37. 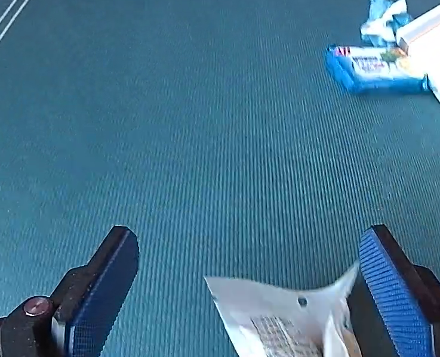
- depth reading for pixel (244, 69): 27.4 centimeters
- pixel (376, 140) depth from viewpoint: 24.6 centimeters
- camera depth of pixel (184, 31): 29.6 centimeters
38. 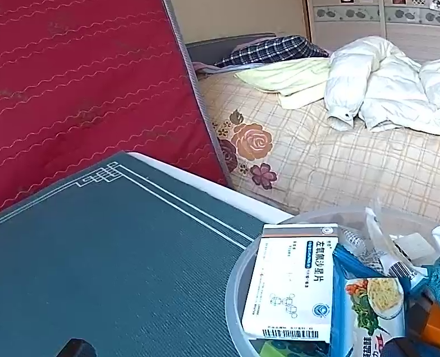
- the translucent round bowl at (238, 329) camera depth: 21.7 centimeters
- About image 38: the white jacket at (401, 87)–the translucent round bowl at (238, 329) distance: 101.7 centimeters
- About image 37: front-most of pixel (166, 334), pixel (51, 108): pixel (166, 334)
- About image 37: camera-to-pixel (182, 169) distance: 21.8 centimeters
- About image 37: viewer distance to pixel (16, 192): 19.5 centimeters
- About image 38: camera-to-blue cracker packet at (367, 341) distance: 16.9 centimeters
